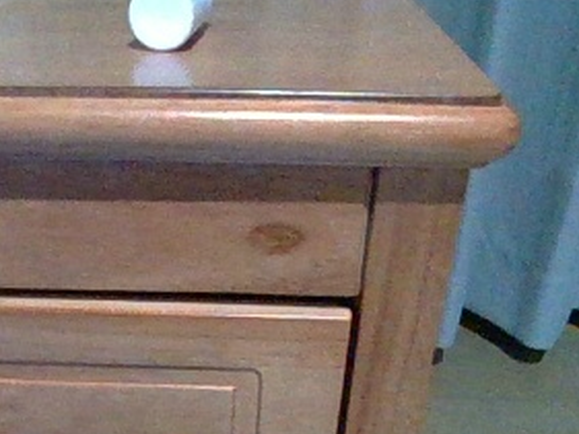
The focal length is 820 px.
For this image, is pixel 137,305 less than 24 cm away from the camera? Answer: no
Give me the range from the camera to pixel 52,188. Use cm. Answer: 33.4 cm
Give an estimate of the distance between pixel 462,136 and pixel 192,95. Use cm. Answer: 10.4 cm
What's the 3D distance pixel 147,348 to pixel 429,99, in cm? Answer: 16.3 cm
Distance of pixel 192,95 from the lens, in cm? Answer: 32.1 cm
